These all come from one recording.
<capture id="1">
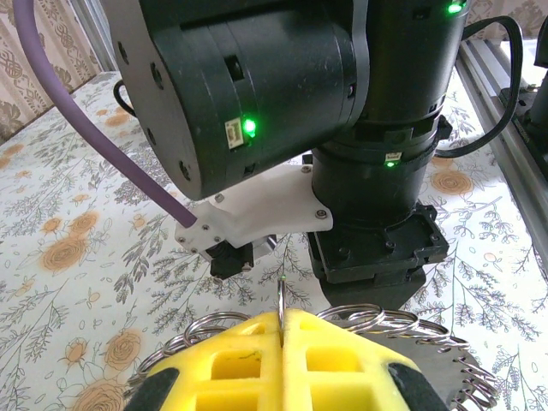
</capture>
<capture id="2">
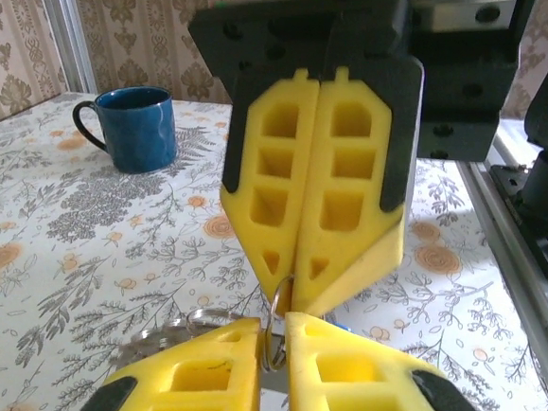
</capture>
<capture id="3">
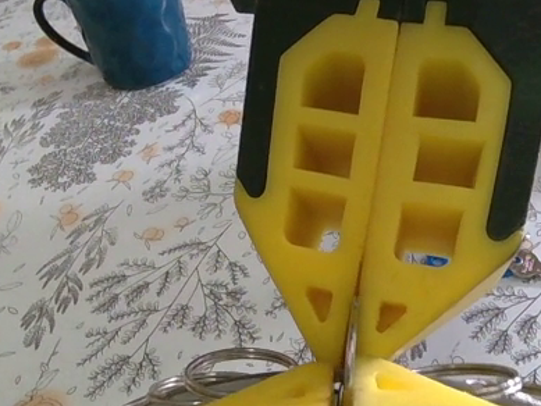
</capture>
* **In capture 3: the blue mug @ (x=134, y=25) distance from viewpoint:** 438mm
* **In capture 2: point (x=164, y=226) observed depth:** 367mm
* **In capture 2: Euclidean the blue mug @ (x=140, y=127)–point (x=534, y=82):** 604mm
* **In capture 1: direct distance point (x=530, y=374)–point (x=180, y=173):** 242mm
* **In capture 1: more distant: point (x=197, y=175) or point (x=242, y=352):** point (x=197, y=175)
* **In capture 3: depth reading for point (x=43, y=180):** 398mm
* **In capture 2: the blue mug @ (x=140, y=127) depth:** 414mm
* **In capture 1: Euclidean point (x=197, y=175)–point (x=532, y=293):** 269mm
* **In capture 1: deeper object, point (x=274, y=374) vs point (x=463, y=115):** point (x=463, y=115)
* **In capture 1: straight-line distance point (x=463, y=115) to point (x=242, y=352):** 455mm
